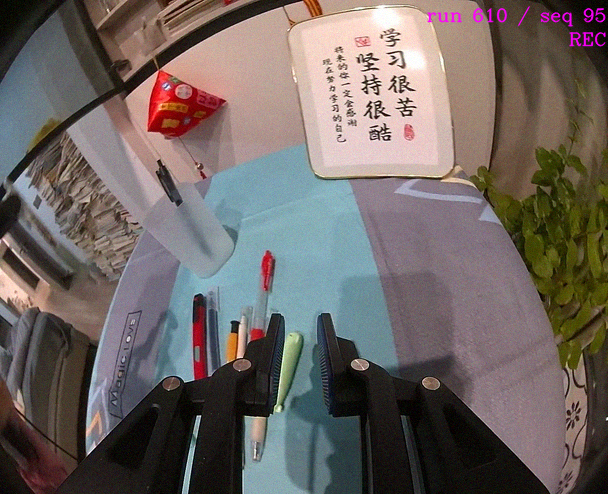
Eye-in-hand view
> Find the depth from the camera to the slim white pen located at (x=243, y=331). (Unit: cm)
20.5
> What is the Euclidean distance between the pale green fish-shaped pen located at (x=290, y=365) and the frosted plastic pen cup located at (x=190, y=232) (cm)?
16.5
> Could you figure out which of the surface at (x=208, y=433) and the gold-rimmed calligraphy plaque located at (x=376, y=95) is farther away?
gold-rimmed calligraphy plaque located at (x=376, y=95)
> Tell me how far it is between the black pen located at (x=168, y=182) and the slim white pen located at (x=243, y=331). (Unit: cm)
18.8
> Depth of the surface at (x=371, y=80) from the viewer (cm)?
21.2
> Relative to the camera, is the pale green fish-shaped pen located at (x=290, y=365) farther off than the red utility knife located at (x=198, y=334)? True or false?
false
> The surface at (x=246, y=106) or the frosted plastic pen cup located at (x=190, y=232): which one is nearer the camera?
frosted plastic pen cup located at (x=190, y=232)
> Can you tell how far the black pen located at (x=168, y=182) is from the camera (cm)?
23.1
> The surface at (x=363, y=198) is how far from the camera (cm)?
26.4
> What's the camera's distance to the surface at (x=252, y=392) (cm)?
6.8
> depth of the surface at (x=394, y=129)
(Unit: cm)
23.5
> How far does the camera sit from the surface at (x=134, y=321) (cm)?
26.8
